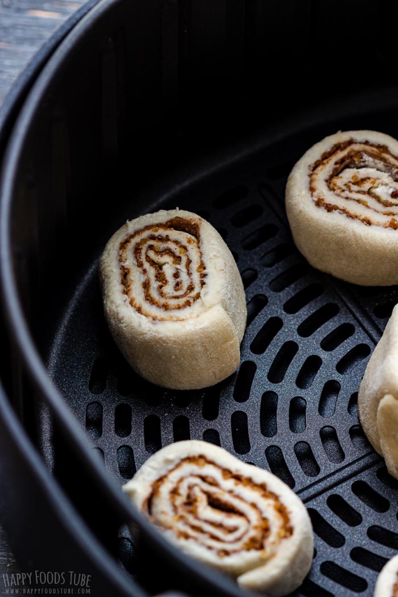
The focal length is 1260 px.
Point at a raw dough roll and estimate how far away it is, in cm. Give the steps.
Location: (173, 299)
Edge pixels: (146, 215), (202, 386)
Span in pixels = √((202 − 146)² + (386 − 215)²) = 180 px
True span ≈ 6.4 cm
Distance from the camera = focal length × true span / span in pixels = 1260 × 6.4 / 180 = 44.8 cm
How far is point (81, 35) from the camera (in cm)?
42.9
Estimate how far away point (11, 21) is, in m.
0.55
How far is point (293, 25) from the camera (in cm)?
50.6
